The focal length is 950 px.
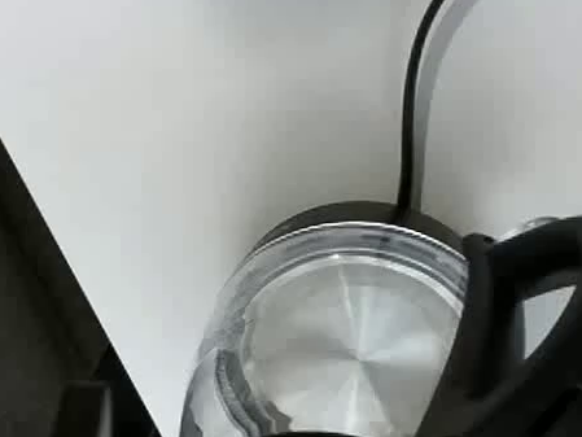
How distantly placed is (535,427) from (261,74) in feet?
0.78

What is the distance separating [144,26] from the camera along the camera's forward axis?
0.48 meters

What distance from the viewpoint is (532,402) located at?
0.32 meters

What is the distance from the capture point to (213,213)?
0.51m

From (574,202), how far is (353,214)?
106 mm

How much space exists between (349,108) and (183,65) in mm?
85

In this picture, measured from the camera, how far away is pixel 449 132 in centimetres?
47.8

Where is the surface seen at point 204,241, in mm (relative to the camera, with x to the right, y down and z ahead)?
(-48, 13, 520)

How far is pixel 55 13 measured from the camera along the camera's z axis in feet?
1.58

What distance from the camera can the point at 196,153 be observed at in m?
0.50

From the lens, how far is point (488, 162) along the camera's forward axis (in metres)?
0.48

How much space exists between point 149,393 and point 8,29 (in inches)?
8.87

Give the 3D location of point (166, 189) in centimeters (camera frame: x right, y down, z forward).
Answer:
(-6.8, -1.5, 51.2)

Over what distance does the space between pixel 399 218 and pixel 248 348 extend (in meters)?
0.10

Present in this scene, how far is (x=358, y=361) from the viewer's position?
0.47m

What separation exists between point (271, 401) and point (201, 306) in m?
0.08

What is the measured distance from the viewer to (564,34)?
45.4cm

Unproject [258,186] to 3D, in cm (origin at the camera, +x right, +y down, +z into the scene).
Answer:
(-1.8, -1.6, 50.3)
